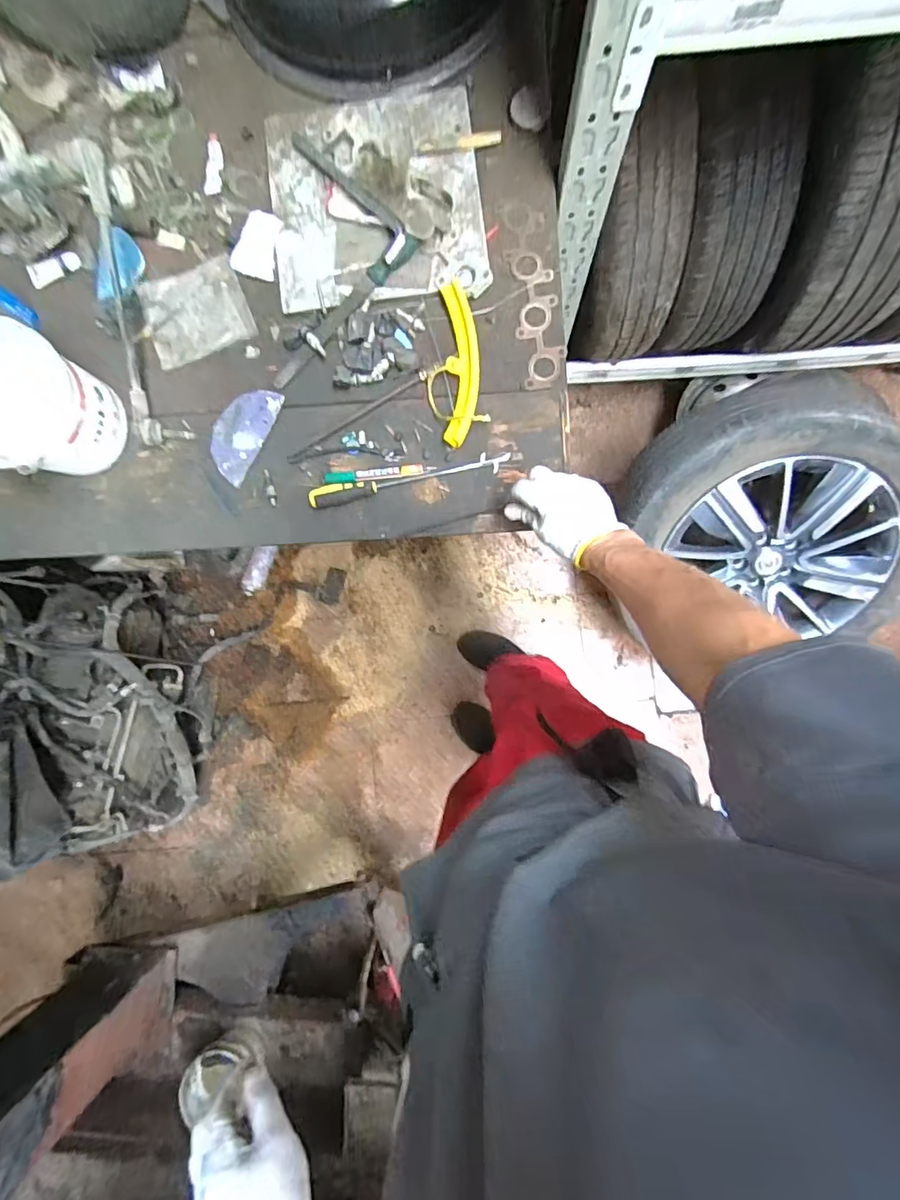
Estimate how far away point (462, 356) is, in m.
0.72
